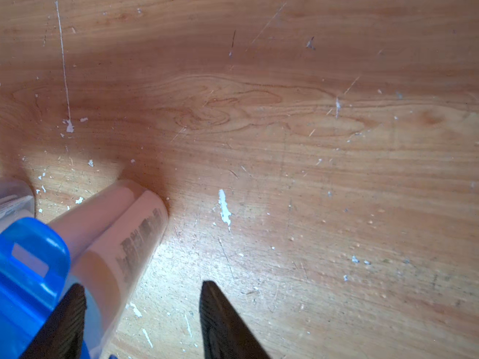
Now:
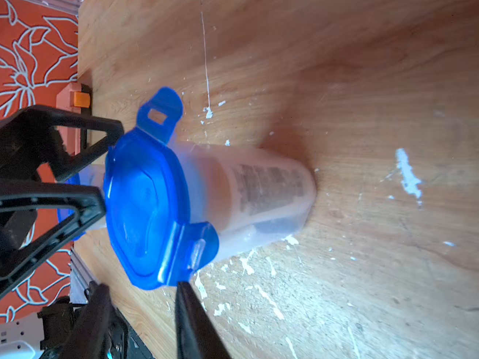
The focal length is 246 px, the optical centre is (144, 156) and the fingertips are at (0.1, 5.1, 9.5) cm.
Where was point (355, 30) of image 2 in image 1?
[199, 87]
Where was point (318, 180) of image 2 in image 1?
[169, 207]
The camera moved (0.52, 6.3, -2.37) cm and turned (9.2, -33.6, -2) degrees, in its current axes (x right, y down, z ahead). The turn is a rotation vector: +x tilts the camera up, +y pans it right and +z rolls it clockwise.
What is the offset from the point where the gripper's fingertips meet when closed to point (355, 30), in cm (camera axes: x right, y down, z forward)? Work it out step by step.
Match in image 1: (199, 87)
Lens distortion: small
Without the rotation = (199, 87) rotated by (-9.2, 33.6, 2) degrees = (397, 116)
Disparity in y = 116 - 30 = 86 px
Pixels from centre = 116 - 156 = -40 px
Depth = (focal length * move down - pixels from centre * move ahead) / disparity = (246 * 6.3 - (-40) * (-2.37)) / 86 = (1549.8 - 94.8) / 86 = 1455 / 86 = 16.9 cm
Right of the camera: about 14.5 cm
Down from the camera: about -8.1 cm
Offset = (right, down, depth) - fingertips = (14.5, -8.1, 16.9) - (0.1, 5.1, 9.5) = (14.4, -13.2, 7.4) cm
Would closing now pinch that exact spot? no
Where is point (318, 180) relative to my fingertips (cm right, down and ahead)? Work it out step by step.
Match in image 1: (169, 207)
Lens distortion: small
Without the rotation = (169, 207) rotated by (-9.2, 33.6, 2) degrees = (350, 278)
Disparity in y = 278 - 180 = 98 px
Pixels from centre = 278 - 156 = 122 px
Depth = (focal length * move down - pixels from centre * move ahead) / disparity = (246 * 6.3 - 122 * (-2.37)) / 98 = (1549.8 - (-289.14)) / 98 = 1838.94 / 98 = 18.8 cm
Right of the camera = (x - centre x) * depth / focal length = (318 - 144) * 18.8 / 246 = 13.3 cm
Down from the camera = (y - centre y) * depth / focal length = (180 - 156) * 18.8 / 246 = 1.8 cm
Offset = (right, down, depth) - fingertips = (13.3, 1.8, 18.8) - (0.1, 5.1, 9.5) = (13.2, -3.3, 9.3) cm
Would closing now pinch that exact spot? no
